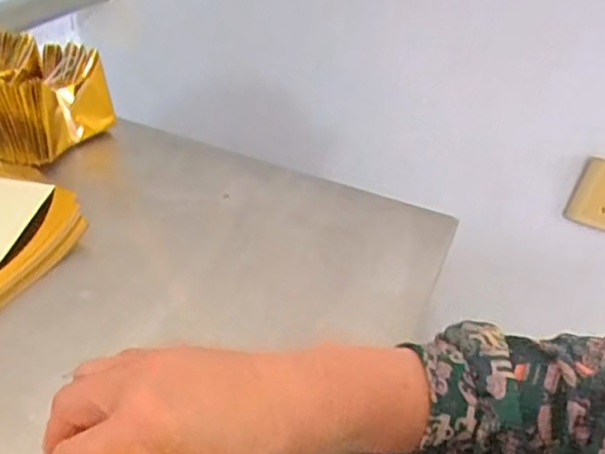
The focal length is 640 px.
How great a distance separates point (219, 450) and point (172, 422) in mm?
25

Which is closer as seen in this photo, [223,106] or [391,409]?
[391,409]

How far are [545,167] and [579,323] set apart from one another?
0.232 m

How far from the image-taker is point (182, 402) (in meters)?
0.288

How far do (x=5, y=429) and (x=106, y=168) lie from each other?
280 mm

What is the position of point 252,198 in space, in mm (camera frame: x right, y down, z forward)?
(-42, -24, 543)

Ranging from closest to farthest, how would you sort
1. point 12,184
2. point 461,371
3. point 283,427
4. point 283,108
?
point 283,427 → point 461,371 → point 12,184 → point 283,108

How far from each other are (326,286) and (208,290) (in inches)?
3.41

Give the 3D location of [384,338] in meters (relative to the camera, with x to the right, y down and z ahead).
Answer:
(0.056, 0.077, 0.438)

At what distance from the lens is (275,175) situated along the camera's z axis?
0.570 meters

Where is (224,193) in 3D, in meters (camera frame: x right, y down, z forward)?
(-0.067, -0.028, 0.547)

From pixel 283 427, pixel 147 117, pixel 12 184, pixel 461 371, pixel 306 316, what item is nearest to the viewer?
pixel 283 427

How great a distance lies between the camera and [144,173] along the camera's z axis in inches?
22.43

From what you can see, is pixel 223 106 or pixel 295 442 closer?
pixel 295 442

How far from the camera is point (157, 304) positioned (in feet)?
1.468

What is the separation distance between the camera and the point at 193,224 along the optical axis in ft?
1.694

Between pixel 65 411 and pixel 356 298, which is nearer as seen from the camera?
pixel 65 411

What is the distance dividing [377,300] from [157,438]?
226mm

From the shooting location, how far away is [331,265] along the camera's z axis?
49.0 cm

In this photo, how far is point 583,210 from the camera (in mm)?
776

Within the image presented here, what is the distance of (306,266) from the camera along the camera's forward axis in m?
0.483

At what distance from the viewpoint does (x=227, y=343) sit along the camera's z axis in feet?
1.394

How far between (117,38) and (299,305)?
2.131ft
